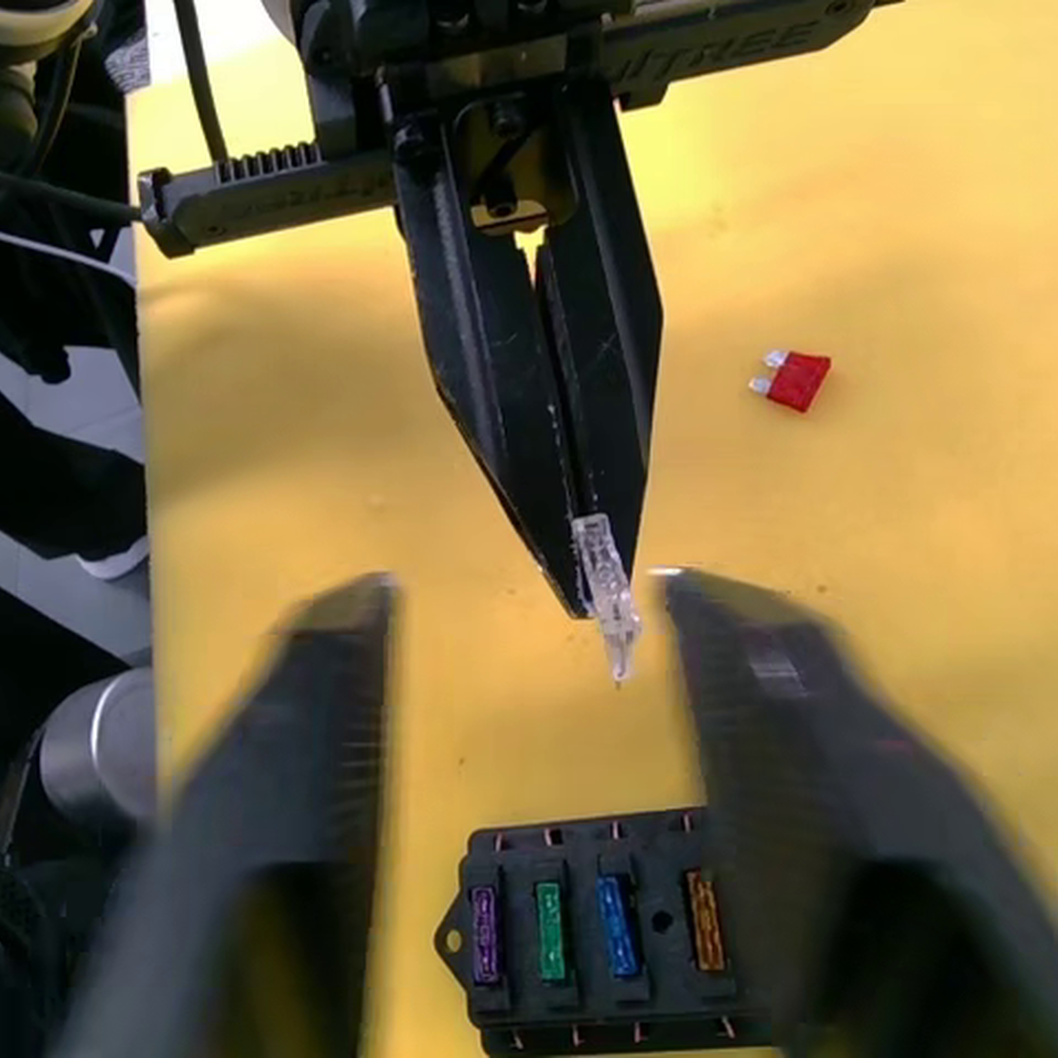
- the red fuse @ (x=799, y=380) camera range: 9.7 inches
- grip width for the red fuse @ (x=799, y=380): 0.7 inches
